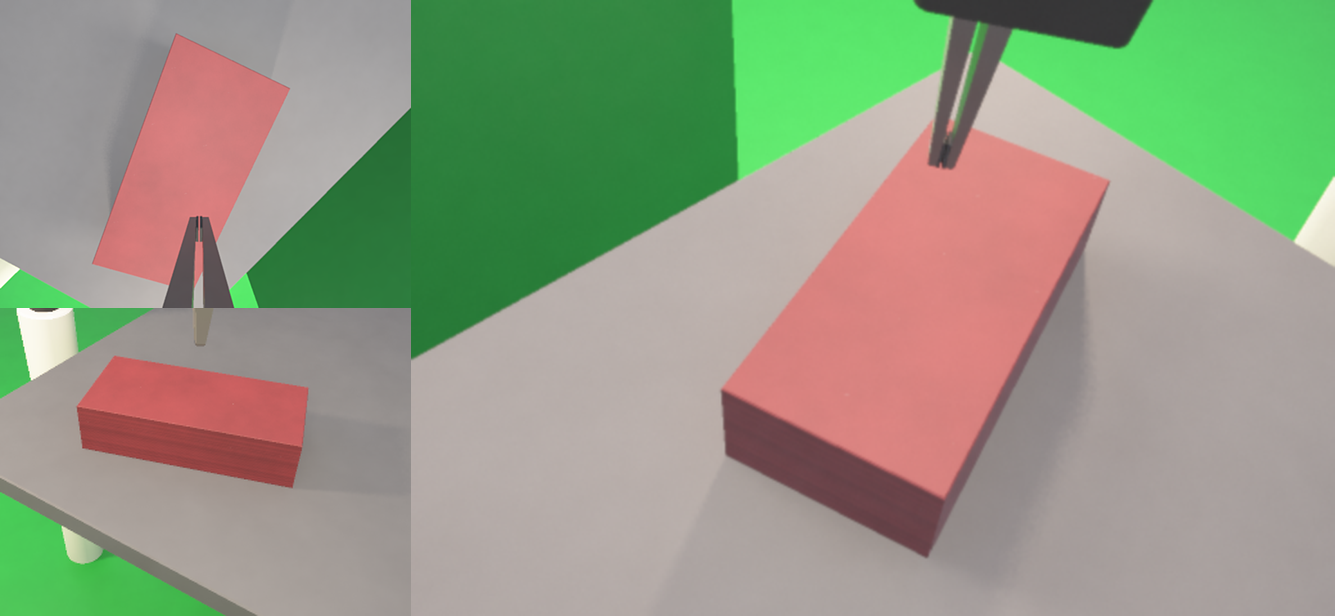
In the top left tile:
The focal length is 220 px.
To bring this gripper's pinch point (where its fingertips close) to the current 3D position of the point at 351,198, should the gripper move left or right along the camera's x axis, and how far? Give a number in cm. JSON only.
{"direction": "right", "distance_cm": 45.0}

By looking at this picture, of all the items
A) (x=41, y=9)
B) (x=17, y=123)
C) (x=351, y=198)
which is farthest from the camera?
(x=351, y=198)

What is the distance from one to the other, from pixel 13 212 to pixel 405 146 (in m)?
0.905

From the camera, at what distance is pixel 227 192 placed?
8.84 inches

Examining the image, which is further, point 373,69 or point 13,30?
point 373,69

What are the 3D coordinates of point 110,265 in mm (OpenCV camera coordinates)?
(-102, 121, 233)

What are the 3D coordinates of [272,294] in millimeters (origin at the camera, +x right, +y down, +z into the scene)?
(203, 427, 655)

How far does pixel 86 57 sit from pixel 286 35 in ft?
0.751

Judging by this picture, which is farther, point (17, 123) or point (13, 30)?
point (17, 123)

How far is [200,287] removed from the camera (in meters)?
0.322

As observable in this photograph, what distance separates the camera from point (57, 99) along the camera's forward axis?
0.809 ft

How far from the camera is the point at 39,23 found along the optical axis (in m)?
0.228

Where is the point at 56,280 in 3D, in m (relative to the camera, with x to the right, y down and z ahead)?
(-0.206, 0.176, 0.299)

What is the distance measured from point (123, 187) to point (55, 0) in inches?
8.14

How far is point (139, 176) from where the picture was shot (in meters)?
0.213

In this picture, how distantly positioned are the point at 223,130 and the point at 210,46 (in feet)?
0.354

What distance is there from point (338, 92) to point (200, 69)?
189mm

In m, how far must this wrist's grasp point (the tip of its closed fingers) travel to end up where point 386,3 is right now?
0.327

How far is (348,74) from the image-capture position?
0.878 feet

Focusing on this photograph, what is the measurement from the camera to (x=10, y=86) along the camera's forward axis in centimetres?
24.0

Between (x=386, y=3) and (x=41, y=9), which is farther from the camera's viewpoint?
(x=386, y=3)

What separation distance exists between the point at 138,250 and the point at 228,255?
0.140m

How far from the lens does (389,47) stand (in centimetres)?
26.4

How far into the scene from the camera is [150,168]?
0.695 ft

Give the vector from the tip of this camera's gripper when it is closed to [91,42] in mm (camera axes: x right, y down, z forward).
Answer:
(-120, -170, 86)

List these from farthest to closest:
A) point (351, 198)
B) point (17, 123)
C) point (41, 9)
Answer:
point (351, 198) > point (17, 123) > point (41, 9)
